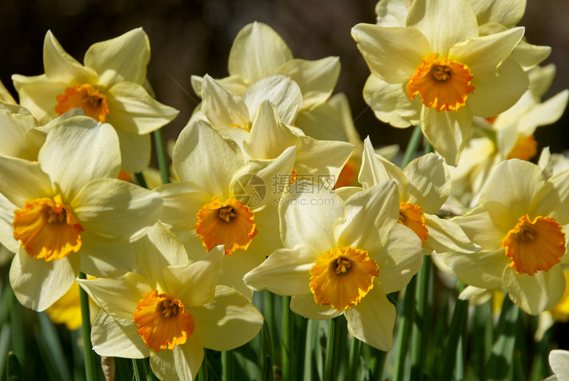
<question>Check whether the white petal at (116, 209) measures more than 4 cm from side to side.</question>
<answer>No.</answer>
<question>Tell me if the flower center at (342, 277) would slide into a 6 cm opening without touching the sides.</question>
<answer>Yes.</answer>
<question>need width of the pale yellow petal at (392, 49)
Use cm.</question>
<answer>2.6 cm.</answer>
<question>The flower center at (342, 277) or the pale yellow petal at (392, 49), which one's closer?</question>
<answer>The flower center.</answer>
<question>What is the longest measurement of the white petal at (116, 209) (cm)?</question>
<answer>3.5 cm.</answer>
